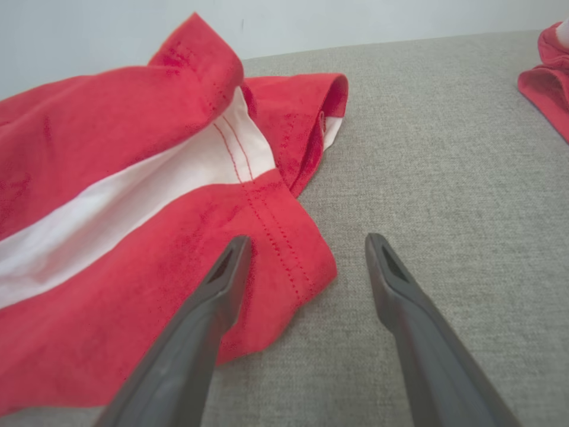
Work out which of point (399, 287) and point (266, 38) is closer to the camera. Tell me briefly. Looks like point (399, 287).
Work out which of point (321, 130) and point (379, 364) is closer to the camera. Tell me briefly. Looks like point (379, 364).
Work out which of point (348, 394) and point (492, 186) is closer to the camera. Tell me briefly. Looks like point (348, 394).
